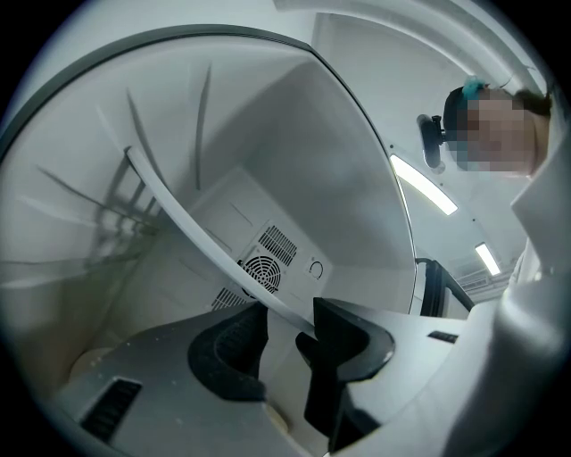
(1) Could you estimate how far point (347, 203) is from the camera?
Solution: 18.9 cm
(2) Using depth, how far is point (280, 147) from point (393, 149)?
Solution: 225.8 cm
(3) Order point (372, 280) and point (178, 258) by distance to the camera: which is closest?
Solution: point (178, 258)
(4) Compare the depth of point (280, 147) and point (346, 226); which is closer to the camera?
Solution: point (280, 147)
(5) From point (215, 195), how far is point (346, 226)?
Solution: 23.7 cm
(6) If I'm looking through this camera, how far away is point (215, 195)?
Solution: 21.4 cm
(7) Length of the straight line joining point (178, 258) and point (372, 280)?
Solution: 38.1 cm
